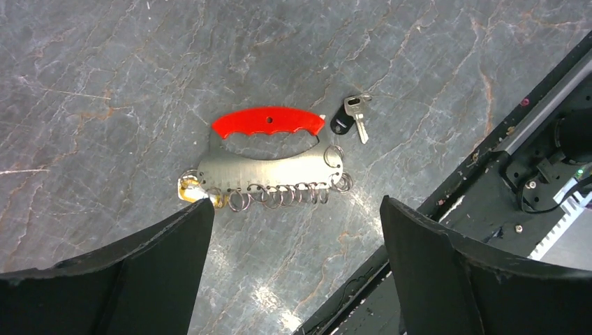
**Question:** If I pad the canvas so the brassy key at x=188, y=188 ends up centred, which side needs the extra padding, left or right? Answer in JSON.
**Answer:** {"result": "left"}

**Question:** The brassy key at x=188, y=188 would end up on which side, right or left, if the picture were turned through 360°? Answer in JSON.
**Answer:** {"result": "left"}

